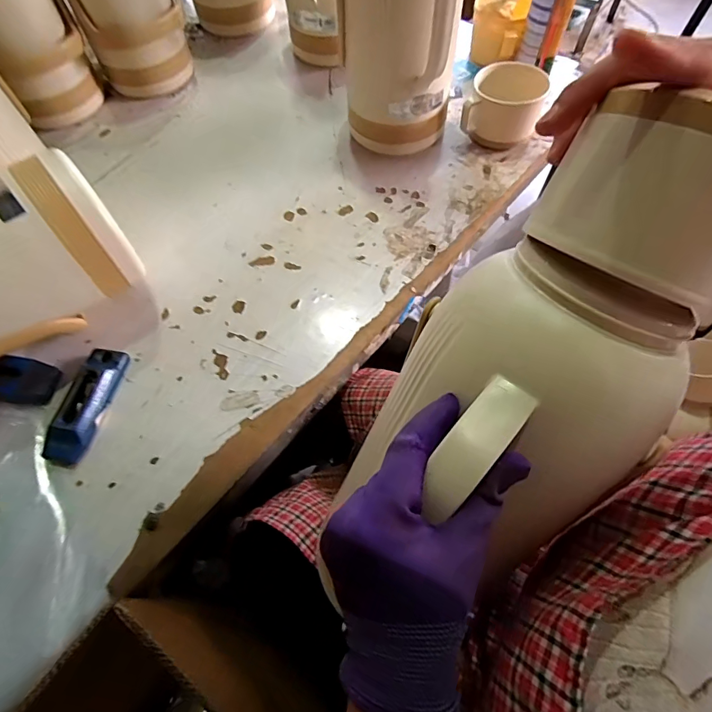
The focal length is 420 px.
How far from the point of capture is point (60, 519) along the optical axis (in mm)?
424

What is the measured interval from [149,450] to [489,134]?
0.655 meters

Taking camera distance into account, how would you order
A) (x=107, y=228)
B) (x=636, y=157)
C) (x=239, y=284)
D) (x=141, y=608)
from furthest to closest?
(x=239, y=284)
(x=107, y=228)
(x=141, y=608)
(x=636, y=157)

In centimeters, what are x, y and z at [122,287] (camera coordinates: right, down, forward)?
(-27.1, -7.9, 49.1)

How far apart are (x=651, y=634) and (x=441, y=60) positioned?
0.616m

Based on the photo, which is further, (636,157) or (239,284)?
(239,284)

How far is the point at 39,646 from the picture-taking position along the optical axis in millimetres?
363

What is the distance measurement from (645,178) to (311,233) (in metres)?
0.478

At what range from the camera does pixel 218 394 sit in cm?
48.8

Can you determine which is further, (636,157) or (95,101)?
(95,101)

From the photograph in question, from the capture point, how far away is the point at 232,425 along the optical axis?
470mm

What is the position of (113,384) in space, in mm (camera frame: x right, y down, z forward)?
(-277, 32, 483)

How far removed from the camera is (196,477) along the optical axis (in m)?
0.446

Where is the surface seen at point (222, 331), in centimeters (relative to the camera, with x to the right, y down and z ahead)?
(-16.6, -3.1, 52.9)

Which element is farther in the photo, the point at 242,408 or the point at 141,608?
the point at 242,408

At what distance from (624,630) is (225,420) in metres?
0.388

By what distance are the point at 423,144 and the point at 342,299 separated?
31.5 centimetres

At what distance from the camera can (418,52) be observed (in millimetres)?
547

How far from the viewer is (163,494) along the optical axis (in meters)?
0.436

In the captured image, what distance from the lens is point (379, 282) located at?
0.560m

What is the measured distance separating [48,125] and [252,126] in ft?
1.094

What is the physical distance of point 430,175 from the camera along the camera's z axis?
2.137 feet

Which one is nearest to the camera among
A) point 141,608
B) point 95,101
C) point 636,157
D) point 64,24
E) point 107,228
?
point 636,157
